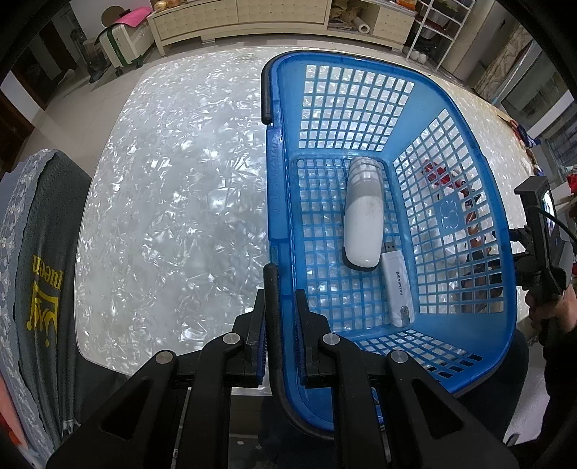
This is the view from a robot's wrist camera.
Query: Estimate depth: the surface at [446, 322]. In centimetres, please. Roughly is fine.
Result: about 16 centimetres
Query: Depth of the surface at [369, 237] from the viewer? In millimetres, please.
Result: about 222 millimetres
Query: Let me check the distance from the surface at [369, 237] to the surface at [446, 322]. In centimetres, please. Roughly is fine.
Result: about 12 centimetres
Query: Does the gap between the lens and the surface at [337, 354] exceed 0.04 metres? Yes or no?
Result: yes
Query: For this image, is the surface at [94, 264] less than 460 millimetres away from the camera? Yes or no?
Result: yes
